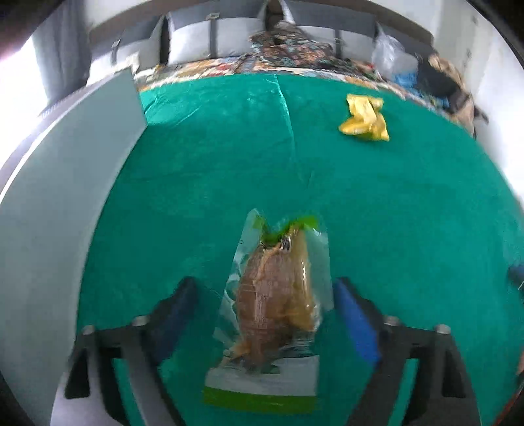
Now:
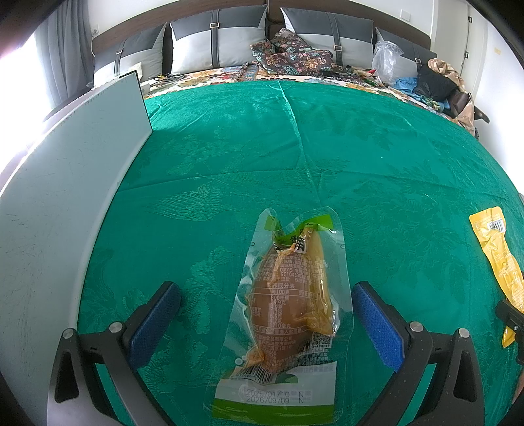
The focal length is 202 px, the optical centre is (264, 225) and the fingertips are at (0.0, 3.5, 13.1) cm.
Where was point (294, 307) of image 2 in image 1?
[277, 304]
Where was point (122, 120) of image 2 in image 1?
[117, 117]
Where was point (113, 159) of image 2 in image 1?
[109, 155]
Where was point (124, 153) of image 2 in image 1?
[119, 149]
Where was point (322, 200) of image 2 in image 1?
[312, 198]
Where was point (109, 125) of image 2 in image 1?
[104, 123]
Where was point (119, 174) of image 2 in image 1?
[115, 169]
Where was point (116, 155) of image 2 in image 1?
[111, 151]
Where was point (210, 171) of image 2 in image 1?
[203, 167]
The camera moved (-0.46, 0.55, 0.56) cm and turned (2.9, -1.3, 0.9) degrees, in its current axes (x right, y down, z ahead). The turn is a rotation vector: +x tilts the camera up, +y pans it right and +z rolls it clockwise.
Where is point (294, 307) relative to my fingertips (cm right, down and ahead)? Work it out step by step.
In image 1: (277, 304)
Lens distortion: too large to triangulate
Estimated depth ~ 8.5 cm
Right of the camera ~ 1.4 cm
Down from the camera ~ 3.7 cm
From the fingertips = (right, down, depth) - fingertips = (1.4, 3.7, 8.5) - (0.0, 3.5, 13.1) = (1.4, 0.2, -4.6) cm
If I closed now, would that point be between the fingertips? maybe
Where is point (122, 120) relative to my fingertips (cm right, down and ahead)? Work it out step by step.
In image 1: (117, 117)
Lens distortion: too large to triangulate
Estimated depth ~ 16.0 cm
Right of the camera ~ -15.8 cm
Down from the camera ~ -11.7 cm
From the fingertips = (right, down, depth) - fingertips = (-15.8, -11.7, 16.0) - (0.0, 3.5, 13.1) = (-15.8, -15.2, 2.9) cm
If I closed now, would that point be between the fingertips? no
